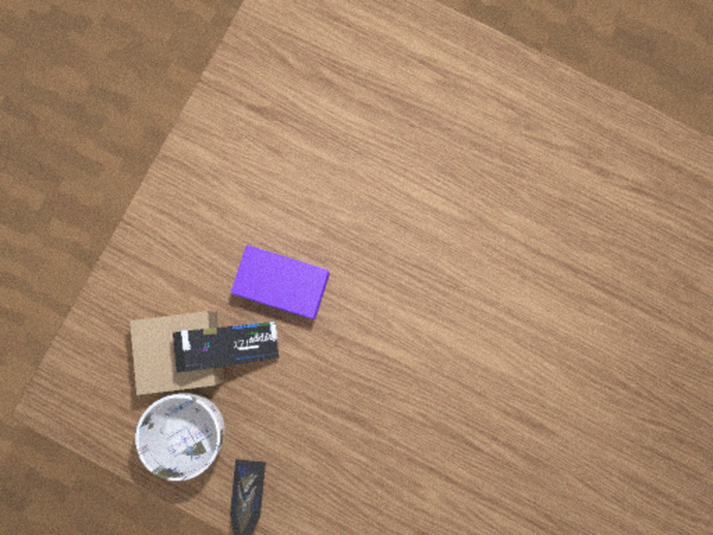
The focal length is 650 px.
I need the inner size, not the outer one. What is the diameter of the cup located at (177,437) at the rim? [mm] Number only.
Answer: 89
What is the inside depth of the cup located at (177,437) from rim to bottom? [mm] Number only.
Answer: 73
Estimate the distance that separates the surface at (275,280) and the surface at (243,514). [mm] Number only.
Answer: 269
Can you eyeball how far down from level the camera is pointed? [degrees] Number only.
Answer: 84
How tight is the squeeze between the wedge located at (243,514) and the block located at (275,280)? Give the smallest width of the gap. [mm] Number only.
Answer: 187
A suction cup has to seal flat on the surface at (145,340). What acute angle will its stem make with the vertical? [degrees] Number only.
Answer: 0
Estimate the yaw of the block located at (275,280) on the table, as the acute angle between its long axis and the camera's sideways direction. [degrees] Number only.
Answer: 17
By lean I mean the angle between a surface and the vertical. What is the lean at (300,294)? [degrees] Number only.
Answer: 90
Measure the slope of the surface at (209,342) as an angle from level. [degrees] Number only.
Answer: 43
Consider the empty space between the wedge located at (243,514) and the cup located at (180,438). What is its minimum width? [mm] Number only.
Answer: 27
